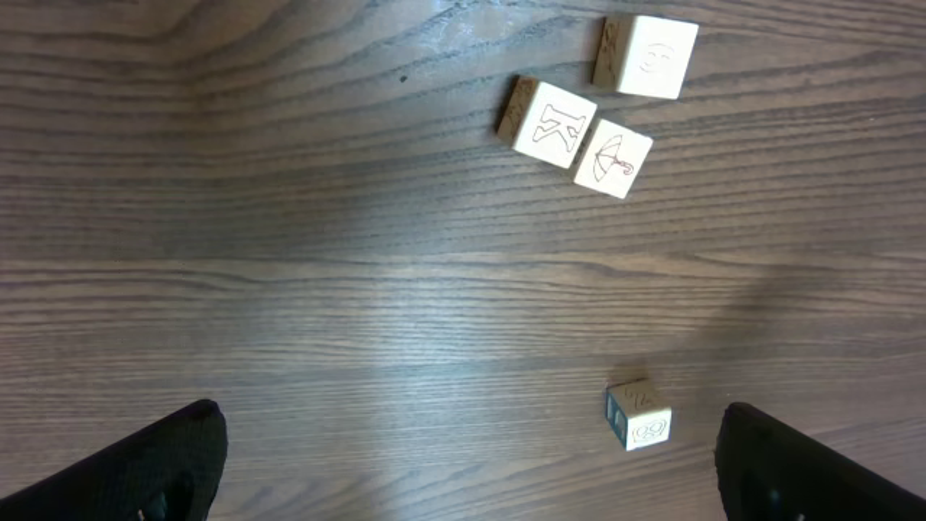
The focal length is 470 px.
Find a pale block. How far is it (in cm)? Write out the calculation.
Pixel: (547, 115)
Edge pixels: (532, 156), (559, 89)
Apparent size = √((559 − 532)² + (156 − 89)²) = 72 px
True size ≈ 2.9 cm
Distance from the camera = focal length × true size ÷ apparent size = 470 × 2.9 ÷ 72 = 18.9 cm
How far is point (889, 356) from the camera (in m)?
0.367
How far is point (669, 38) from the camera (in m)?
0.194
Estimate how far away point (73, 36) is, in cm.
17.9
